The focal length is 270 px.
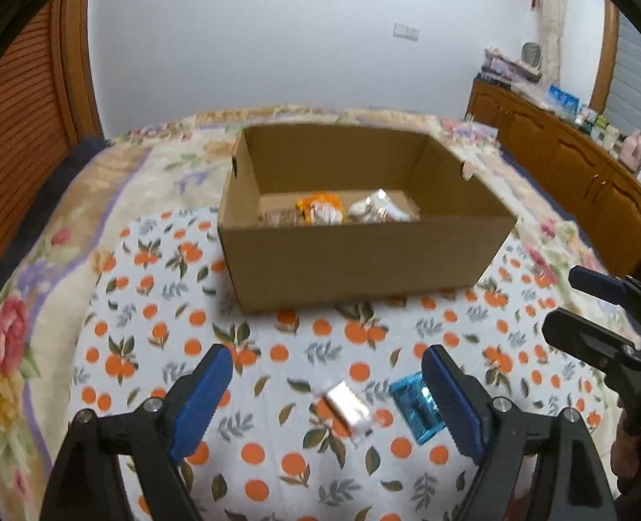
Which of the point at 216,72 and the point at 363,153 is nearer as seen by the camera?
the point at 363,153

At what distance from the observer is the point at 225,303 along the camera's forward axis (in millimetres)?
295

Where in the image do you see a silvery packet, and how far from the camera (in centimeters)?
(377, 207), 41.0 centimeters

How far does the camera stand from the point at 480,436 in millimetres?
56

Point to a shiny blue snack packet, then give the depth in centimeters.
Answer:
[414,406], 21.5 centimeters

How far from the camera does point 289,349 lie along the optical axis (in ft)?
0.862

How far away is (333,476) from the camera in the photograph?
177 millimetres

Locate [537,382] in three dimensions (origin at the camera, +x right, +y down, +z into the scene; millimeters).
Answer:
(271, 149, 233)

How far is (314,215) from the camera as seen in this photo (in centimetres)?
39.3

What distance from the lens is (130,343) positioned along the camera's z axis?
243mm

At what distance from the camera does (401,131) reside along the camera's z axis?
0.394 m

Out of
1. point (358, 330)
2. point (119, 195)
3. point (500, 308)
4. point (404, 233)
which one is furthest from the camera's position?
point (119, 195)

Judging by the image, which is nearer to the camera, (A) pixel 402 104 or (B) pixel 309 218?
(B) pixel 309 218

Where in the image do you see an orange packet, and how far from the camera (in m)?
(320, 207), 0.398 m

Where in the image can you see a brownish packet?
(277,217)

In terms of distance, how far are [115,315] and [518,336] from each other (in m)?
0.522

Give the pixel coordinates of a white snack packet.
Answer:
(346,406)

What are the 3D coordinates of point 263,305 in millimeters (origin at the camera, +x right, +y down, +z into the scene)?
(-60, 47, 280)

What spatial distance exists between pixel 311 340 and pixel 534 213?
683 millimetres

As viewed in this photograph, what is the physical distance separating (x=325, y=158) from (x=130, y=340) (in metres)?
0.375

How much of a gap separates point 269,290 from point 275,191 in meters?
0.232

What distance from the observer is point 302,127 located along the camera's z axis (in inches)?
14.58
